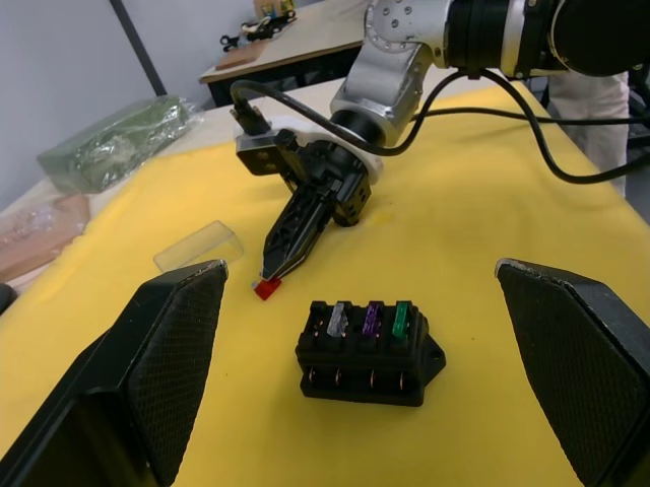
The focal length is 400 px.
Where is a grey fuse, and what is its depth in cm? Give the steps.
Position in the image: (339, 318)
Edge pixels: (334, 336), (343, 303)
Size in pixels = sqrt((343 - 334)**2 + (336 - 303)**2) = 34 px
True size ~ 1.8 cm
Depth = focal length * true size / size in pixels = 400 * 1.8 / 34 = 21.2 cm
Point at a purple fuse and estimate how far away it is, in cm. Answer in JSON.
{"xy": [370, 318], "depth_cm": 19.9}
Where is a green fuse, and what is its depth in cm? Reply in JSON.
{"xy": [401, 318], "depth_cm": 19.4}
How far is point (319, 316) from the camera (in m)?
0.22
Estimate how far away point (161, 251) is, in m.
0.38
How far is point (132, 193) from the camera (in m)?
0.52
